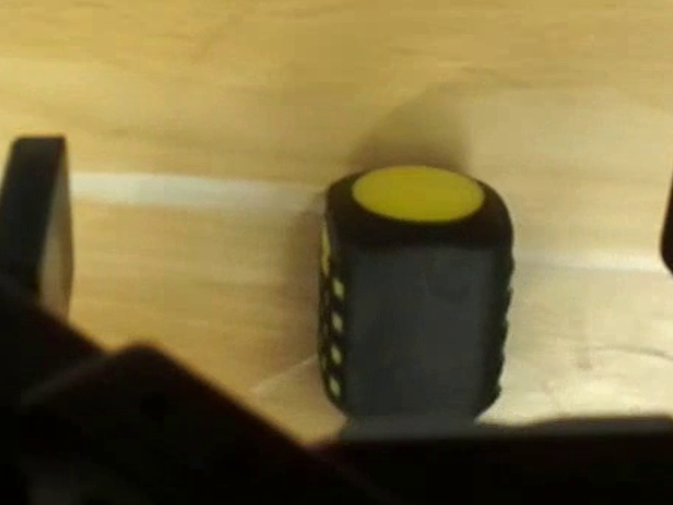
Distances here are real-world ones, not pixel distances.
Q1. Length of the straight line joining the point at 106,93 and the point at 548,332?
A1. 11.0cm or so.

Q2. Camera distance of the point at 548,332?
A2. Approximately 25.0cm.

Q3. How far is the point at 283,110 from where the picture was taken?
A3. The camera is 21.7cm from the point at 283,110.

